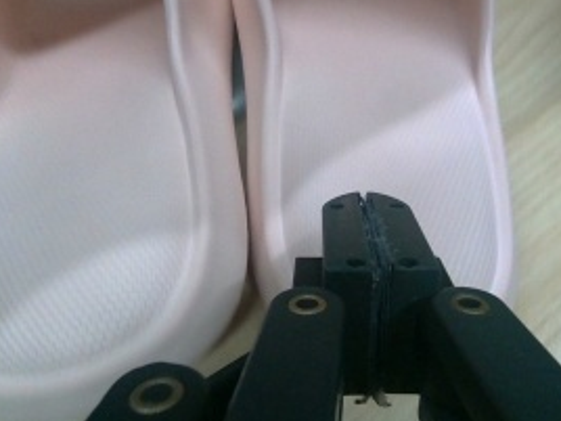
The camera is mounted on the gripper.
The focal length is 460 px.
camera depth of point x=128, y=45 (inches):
7.3
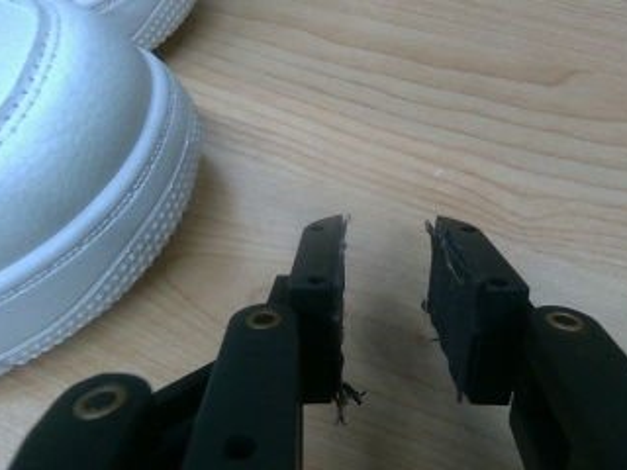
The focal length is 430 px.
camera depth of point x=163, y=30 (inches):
6.3
